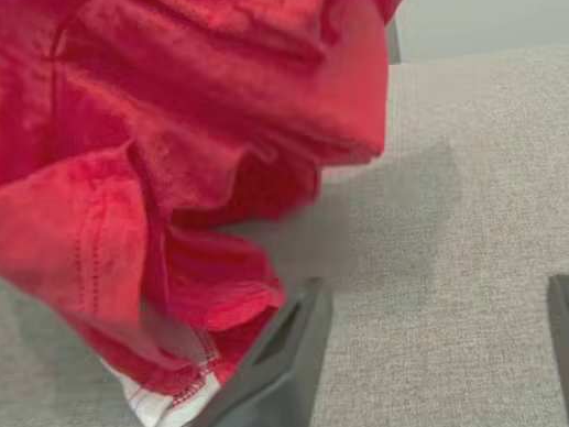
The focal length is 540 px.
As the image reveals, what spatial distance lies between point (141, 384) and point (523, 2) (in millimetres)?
683

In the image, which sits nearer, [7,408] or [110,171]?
[110,171]

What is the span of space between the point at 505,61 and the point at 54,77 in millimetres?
328

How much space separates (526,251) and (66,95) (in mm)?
190

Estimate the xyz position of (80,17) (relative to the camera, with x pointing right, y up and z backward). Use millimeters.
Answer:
(-65, 64, -201)

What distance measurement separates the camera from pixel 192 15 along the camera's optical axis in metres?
0.19

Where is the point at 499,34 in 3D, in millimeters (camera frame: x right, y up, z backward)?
(291, 248, -715)

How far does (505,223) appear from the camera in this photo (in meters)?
0.25

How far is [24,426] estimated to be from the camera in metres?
0.23

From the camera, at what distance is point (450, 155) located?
0.995 feet

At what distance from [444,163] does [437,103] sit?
0.08 metres

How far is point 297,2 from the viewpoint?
182 millimetres

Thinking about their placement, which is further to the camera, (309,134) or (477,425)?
(309,134)

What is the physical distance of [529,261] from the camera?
8.76 inches

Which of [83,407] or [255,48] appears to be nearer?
[255,48]

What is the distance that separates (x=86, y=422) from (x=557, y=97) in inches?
12.60

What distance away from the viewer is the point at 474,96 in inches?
14.26

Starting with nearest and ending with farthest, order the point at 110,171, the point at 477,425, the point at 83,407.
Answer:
the point at 477,425 < the point at 110,171 < the point at 83,407

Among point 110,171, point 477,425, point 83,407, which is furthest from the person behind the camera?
point 83,407

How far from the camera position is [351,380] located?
0.670ft

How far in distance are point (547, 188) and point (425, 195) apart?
0.06 metres

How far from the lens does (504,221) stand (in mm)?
247

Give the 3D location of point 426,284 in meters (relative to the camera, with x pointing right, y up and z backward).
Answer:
(0.061, -0.031, -0.229)
